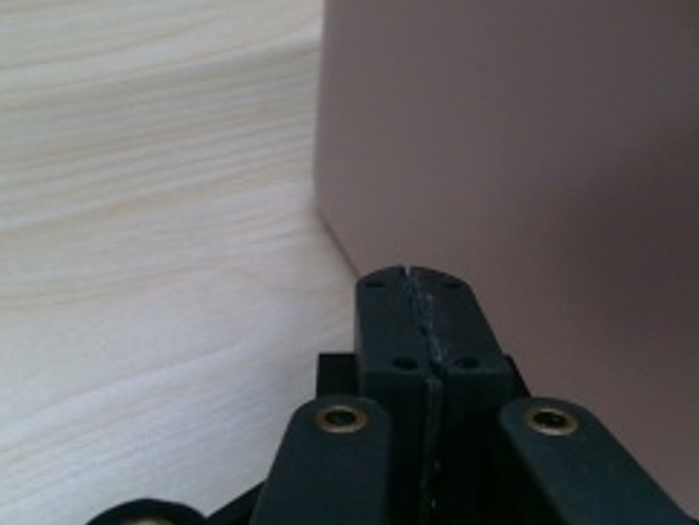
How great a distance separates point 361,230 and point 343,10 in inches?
2.35

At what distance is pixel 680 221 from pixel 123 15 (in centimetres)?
24.1

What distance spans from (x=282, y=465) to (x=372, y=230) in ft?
0.363

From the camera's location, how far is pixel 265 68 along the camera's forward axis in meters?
0.245

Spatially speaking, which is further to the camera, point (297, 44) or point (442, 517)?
point (297, 44)

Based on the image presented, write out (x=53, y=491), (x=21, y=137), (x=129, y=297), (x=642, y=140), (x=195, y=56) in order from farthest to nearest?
(x=195, y=56) → (x=21, y=137) → (x=129, y=297) → (x=53, y=491) → (x=642, y=140)

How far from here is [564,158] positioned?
0.321ft

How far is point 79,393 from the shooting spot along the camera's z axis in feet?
0.516

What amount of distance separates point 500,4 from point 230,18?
0.198 meters

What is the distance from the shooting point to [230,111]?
8.95 inches

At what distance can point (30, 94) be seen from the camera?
0.727 feet

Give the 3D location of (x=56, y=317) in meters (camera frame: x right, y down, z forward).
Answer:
(-0.079, 0.015, 0.169)

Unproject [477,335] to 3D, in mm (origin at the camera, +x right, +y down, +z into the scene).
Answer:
(18, 10, 88)

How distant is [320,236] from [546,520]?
0.468 ft

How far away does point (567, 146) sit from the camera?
92mm

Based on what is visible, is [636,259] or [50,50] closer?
[636,259]

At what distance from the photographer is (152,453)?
15.0 centimetres

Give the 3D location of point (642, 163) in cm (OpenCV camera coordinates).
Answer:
(3.6, -1.2, 7.7)

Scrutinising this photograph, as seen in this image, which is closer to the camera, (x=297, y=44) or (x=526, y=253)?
(x=526, y=253)

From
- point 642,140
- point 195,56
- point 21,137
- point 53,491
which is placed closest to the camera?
point 642,140

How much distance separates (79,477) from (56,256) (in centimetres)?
6.7

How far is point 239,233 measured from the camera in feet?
0.635

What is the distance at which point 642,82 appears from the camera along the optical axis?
0.087m
